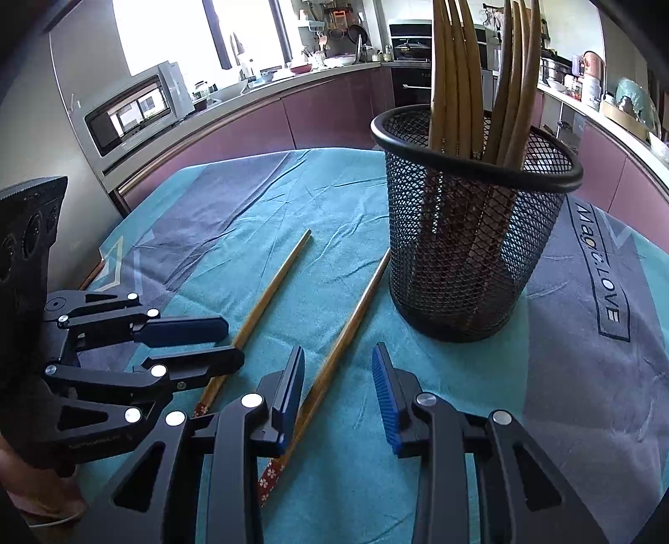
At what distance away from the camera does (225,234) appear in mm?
223

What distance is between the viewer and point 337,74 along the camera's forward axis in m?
1.075

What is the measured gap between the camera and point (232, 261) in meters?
0.196

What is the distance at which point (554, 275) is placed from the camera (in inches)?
5.24

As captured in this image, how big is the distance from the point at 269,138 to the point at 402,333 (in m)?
0.957

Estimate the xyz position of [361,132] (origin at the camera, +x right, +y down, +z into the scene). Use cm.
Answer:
(17.1, -110.8, 156.2)

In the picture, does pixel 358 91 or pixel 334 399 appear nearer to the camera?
pixel 334 399

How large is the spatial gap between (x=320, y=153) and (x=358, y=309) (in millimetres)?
221

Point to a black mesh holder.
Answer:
[468, 247]

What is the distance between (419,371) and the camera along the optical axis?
0.391 feet

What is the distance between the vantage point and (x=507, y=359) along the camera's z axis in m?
0.111

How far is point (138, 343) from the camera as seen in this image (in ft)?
0.518

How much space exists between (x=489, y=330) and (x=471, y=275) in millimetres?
49

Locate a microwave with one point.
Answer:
(134,113)

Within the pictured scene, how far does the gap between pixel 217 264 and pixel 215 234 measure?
49 millimetres

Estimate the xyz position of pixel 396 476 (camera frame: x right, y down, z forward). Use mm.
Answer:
(26, 82, 89)

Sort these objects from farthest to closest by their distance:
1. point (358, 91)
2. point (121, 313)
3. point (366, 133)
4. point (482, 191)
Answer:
point (366, 133), point (358, 91), point (121, 313), point (482, 191)

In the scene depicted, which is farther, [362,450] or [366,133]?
[366,133]

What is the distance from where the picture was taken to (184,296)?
0.182 metres
